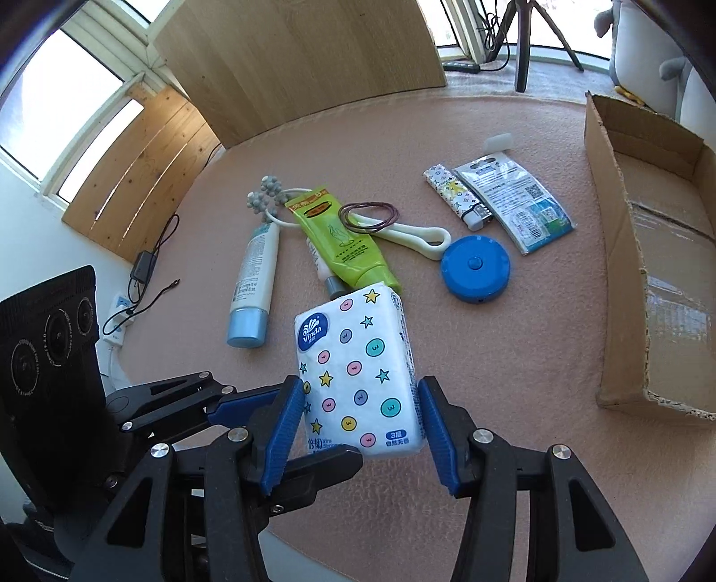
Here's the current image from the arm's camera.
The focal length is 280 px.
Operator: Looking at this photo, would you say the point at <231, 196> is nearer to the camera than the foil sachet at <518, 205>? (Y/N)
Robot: N
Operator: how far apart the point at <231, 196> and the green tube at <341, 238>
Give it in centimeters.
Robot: My estimate is 31.0 cm.
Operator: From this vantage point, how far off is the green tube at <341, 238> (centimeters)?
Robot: I'd estimate 22.5 cm.
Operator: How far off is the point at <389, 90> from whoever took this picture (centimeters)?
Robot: Somewhere near 33.4 cm.
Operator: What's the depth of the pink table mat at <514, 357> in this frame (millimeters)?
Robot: It's 153 mm away.
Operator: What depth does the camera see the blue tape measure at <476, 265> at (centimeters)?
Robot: Close to 17.3 cm.
